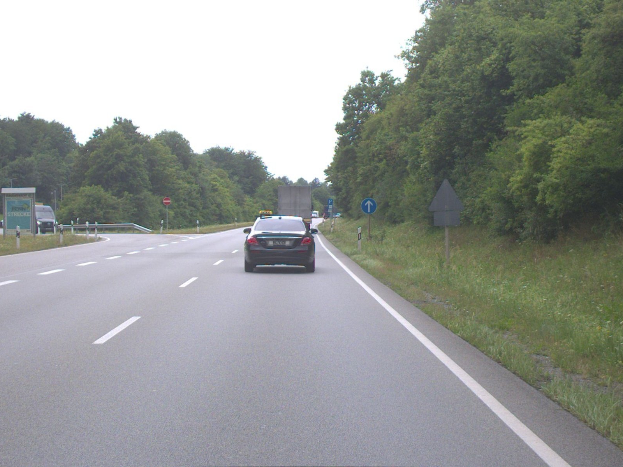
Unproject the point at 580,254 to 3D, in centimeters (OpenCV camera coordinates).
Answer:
(595, 47, 2955)

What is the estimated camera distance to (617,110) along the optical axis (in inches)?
1136

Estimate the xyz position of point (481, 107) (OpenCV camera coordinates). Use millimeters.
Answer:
(5853, -4300, 46087)

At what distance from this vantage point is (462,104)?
47556mm

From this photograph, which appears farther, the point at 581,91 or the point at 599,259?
the point at 581,91

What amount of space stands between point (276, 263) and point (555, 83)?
11.7 meters

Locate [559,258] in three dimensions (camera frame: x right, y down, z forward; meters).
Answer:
(5.77, 0.58, 31.09)

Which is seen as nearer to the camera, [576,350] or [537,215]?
[576,350]

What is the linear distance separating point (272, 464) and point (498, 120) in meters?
38.9

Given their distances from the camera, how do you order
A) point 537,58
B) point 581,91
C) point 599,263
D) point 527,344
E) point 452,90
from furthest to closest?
point 452,90, point 537,58, point 581,91, point 599,263, point 527,344

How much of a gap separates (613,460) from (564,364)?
580cm

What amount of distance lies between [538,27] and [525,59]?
4.26m

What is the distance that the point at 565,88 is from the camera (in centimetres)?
3967

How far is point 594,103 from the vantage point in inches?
1300

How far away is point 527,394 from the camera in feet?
37.1

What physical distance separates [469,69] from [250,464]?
42406mm

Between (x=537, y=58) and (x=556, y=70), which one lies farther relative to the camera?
(x=537, y=58)

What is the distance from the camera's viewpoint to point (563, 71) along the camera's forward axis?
39.6m

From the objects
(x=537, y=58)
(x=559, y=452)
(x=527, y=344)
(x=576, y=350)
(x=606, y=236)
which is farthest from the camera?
(x=537, y=58)

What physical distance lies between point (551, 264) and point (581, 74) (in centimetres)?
1020

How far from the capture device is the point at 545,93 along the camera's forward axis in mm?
39984

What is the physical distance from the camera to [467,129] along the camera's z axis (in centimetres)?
4766

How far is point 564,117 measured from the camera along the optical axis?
35.8 metres
